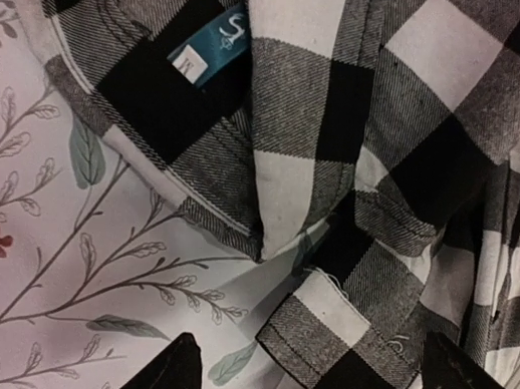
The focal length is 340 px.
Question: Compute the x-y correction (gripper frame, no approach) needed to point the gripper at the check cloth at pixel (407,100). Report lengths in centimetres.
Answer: 3.7 centimetres right, then 6.0 centimetres up.

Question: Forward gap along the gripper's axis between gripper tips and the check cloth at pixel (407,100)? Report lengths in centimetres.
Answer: 6.5 centimetres.

